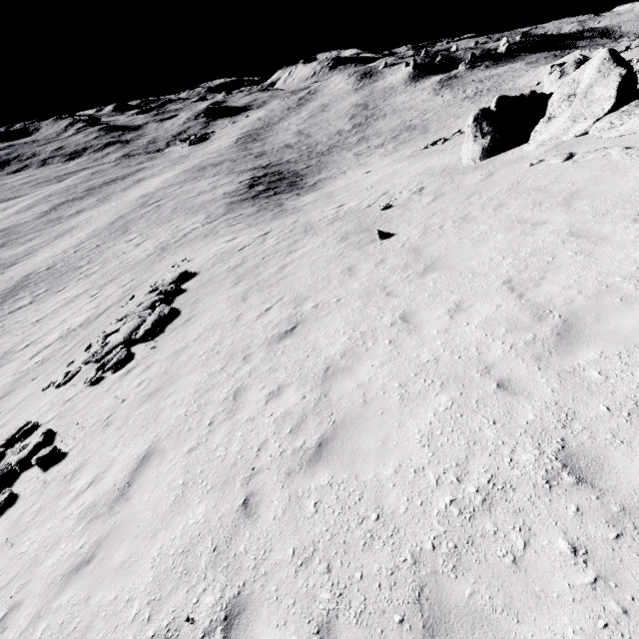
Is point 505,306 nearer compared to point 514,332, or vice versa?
point 514,332

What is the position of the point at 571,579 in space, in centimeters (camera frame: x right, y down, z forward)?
(223, 230, 283)

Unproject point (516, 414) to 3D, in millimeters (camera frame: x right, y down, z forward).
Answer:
(2647, 1280, 4289)

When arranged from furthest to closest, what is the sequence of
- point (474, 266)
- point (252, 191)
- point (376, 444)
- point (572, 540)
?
point (252, 191), point (474, 266), point (376, 444), point (572, 540)

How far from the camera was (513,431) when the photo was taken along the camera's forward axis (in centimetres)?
412

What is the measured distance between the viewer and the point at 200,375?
861cm

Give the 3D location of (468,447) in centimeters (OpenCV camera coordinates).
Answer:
(196, 168, 419)

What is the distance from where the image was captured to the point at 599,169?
9359mm

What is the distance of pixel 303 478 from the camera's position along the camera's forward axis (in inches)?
189

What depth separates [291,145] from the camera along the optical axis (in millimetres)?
70250

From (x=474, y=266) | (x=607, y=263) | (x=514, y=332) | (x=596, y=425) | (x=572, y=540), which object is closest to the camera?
(x=572, y=540)

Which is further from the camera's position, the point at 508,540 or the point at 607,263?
the point at 607,263

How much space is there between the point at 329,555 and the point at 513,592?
1882 mm

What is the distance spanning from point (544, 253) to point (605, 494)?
5.46 metres

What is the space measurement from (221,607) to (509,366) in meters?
5.04

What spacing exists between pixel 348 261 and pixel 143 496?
8.96 meters

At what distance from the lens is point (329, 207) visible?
22.8 meters

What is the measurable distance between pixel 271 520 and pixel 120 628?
2.16 meters

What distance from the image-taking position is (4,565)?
5941mm

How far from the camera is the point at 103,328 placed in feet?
60.6

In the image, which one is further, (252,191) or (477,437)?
(252,191)

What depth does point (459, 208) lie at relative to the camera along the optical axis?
38.8 ft

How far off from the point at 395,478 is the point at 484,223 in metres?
8.52
